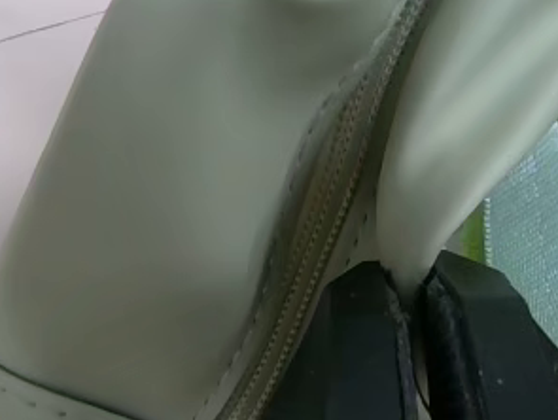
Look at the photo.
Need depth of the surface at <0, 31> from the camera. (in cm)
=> 27.7 cm
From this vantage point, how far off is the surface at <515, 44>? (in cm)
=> 9.1 cm
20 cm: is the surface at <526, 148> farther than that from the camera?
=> no
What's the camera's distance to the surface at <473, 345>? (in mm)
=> 69 mm
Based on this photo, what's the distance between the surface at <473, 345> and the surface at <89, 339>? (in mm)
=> 56 mm
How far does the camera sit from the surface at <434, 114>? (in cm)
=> 8.8 cm
